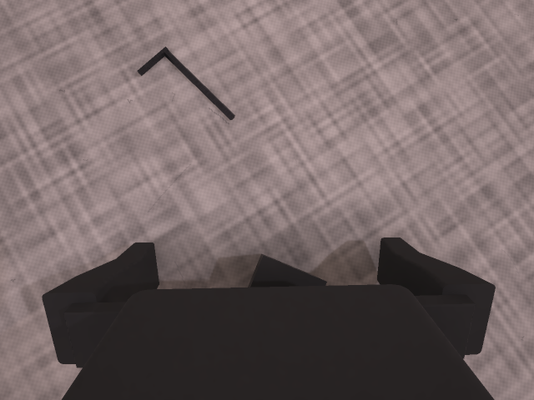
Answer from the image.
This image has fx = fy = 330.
In the wrist view, the vertical jog that puts the tool tip in line with the hex key at 188,76 is 8.5 centimeters up.
Relative to the gripper's fingertips, the spot at 133,202 is positioned 6.7 centimeters left, 2.3 centimeters up and 1.9 centimeters forward.
With respect to the fingers, the hex key at 188,76 is located on the left.
Aligning the claw with the spot at 197,156 in the gripper's frame takes 3.6 centimeters left and 4.5 centimeters up.
Taken left-right from the claw, the spot at 81,66 is located 9.8 centimeters left.
The hex key at 188,76 lies ahead of the gripper tips, along the gripper axis, by 4.6 centimeters.
